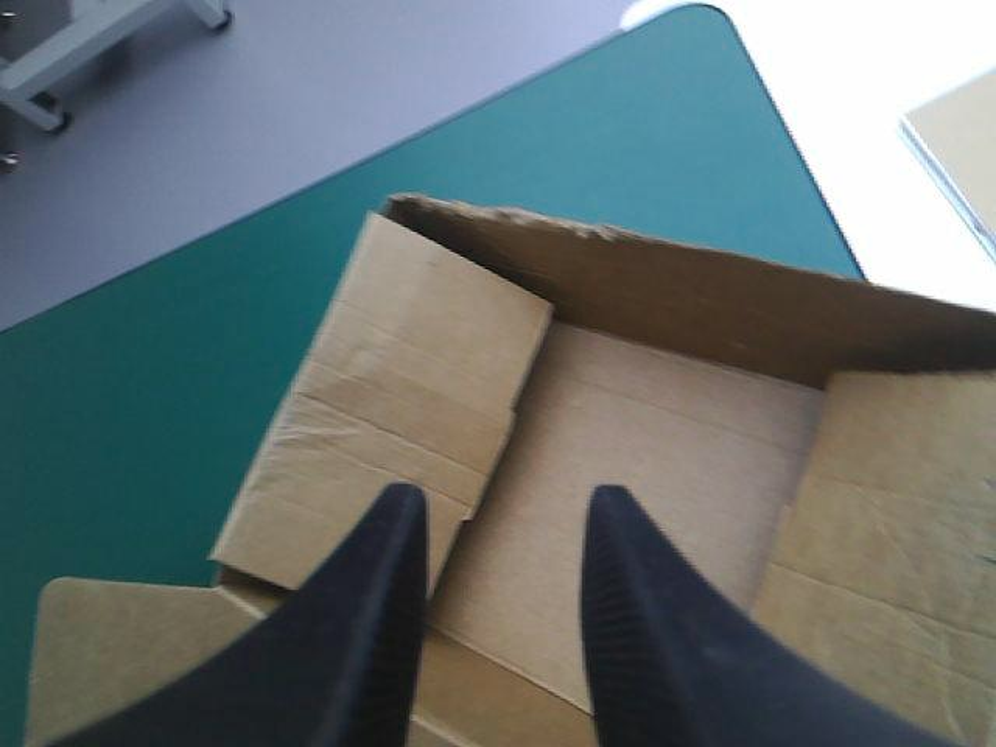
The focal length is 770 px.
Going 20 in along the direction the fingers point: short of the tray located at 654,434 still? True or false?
false
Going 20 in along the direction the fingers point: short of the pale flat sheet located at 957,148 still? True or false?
false
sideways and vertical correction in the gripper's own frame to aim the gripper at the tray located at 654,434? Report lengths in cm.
right: 7.8, then down: 11.1
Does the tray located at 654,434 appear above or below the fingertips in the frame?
above
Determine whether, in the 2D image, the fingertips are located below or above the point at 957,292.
below
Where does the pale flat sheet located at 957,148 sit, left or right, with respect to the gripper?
right
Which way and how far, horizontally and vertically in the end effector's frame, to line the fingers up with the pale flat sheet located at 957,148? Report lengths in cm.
right: 22.4, then up: 2.5
